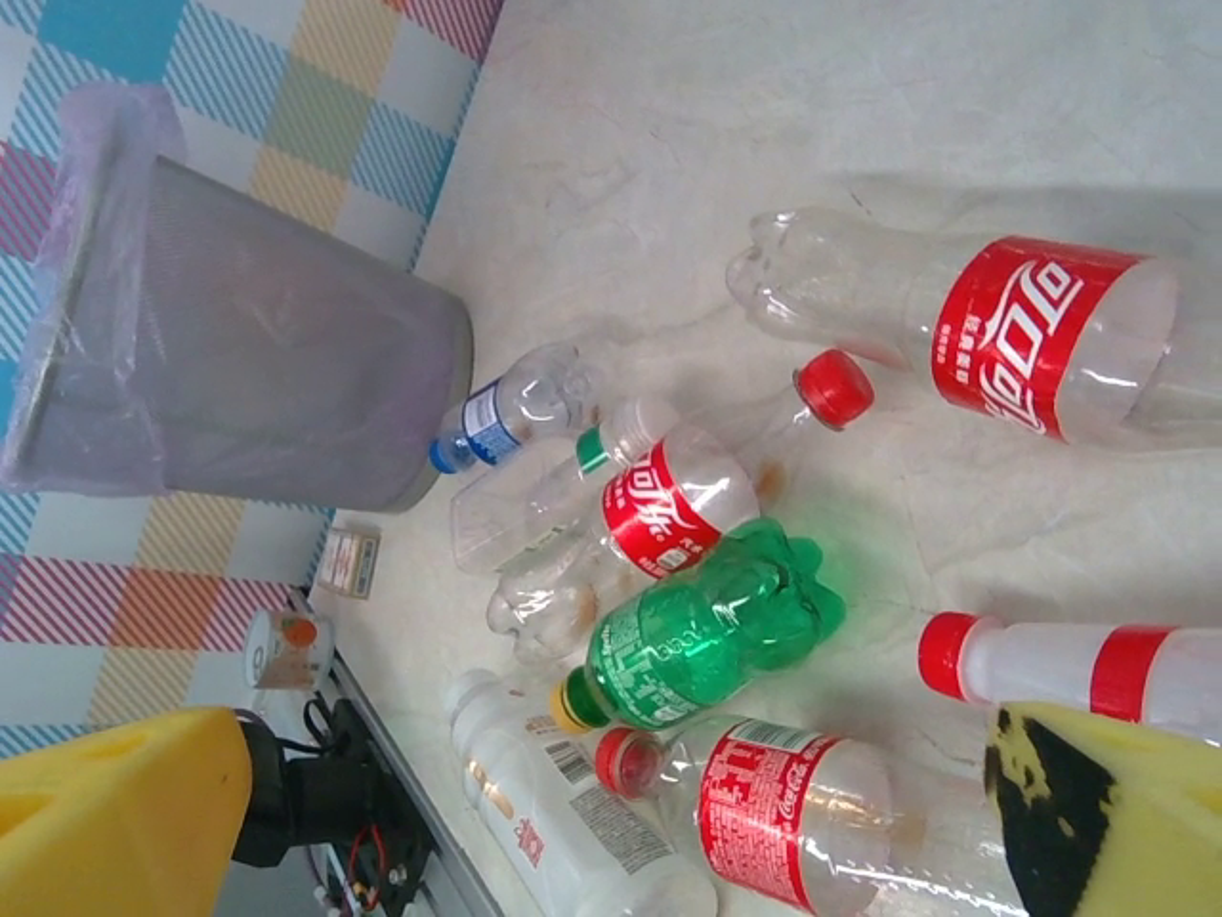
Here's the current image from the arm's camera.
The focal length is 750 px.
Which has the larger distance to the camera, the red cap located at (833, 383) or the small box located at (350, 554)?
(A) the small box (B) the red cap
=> A
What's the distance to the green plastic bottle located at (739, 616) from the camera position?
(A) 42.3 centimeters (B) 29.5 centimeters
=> B
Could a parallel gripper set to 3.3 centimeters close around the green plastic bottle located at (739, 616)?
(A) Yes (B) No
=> B
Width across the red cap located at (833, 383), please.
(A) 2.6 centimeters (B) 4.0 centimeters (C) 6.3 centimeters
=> A
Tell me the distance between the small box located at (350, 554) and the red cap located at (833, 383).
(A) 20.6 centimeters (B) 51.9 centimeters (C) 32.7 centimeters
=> B
